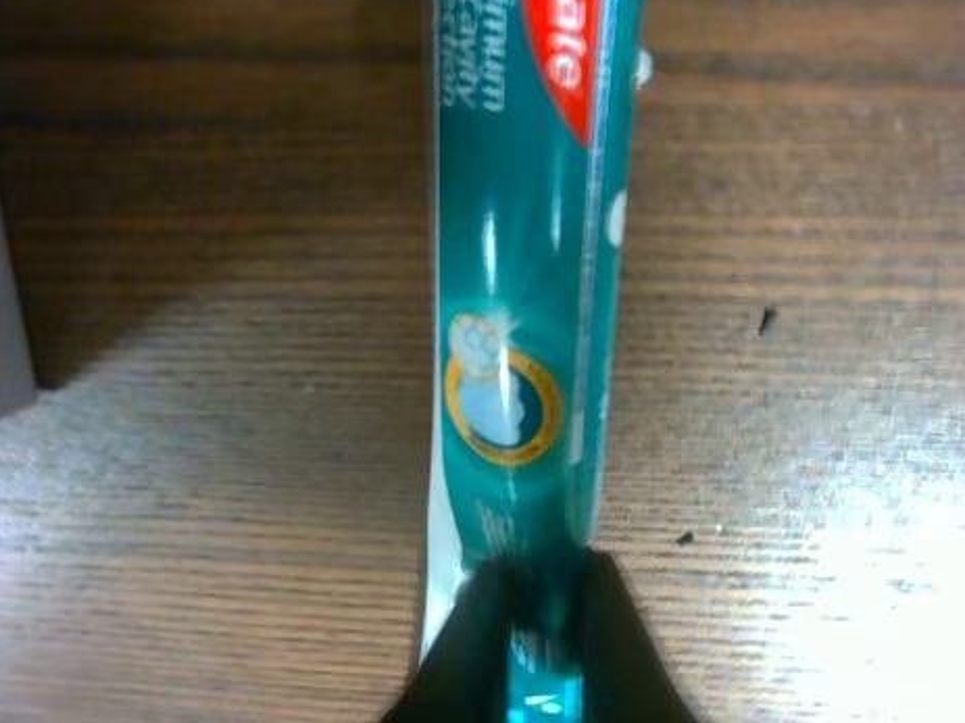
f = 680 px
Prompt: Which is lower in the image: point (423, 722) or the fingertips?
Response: point (423, 722)

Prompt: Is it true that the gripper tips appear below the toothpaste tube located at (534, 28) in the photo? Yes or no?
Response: yes

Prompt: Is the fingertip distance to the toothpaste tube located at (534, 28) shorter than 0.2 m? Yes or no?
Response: yes

